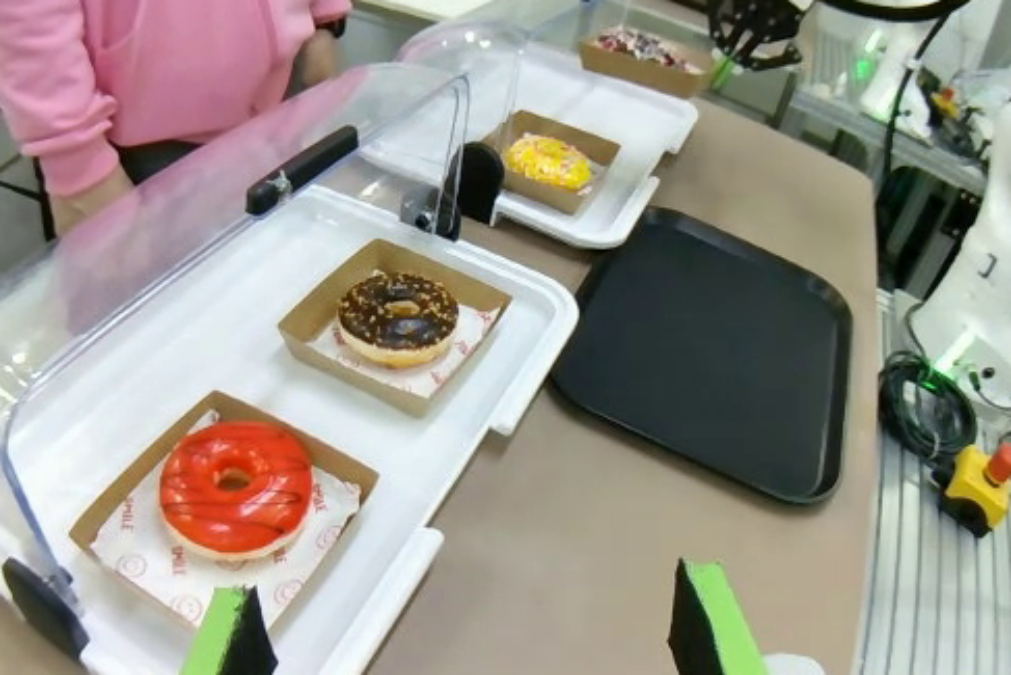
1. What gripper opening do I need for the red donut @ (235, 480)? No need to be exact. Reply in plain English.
For the red donut @ (235, 480), the width is 4 inches.
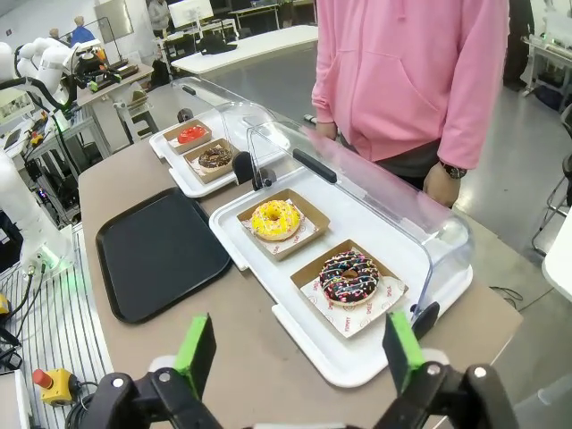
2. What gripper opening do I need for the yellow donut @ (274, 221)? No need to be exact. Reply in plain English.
For the yellow donut @ (274, 221), the width is 4 inches.
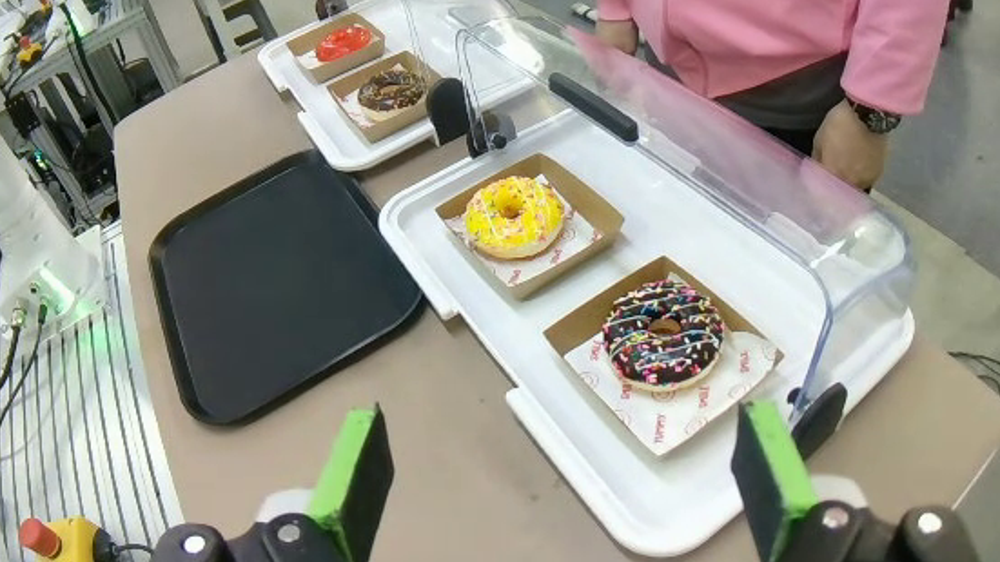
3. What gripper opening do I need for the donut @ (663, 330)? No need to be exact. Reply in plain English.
For the donut @ (663, 330), the width is 4 inches.
